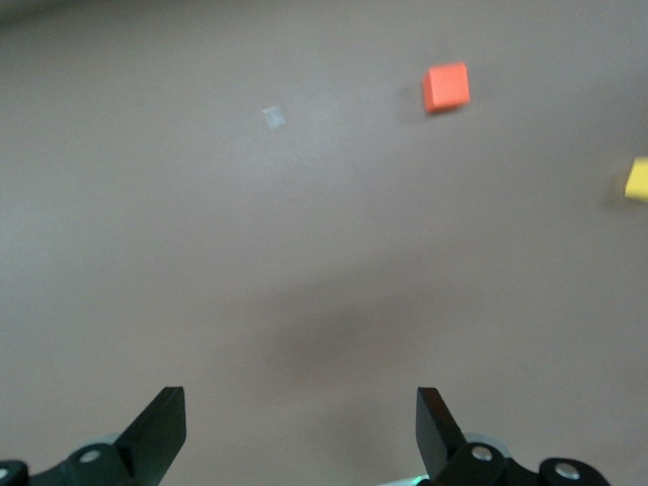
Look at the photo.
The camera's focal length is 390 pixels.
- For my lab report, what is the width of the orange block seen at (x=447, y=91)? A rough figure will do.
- Around 58 millimetres
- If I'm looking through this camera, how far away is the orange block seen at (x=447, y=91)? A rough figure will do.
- Around 522 millimetres
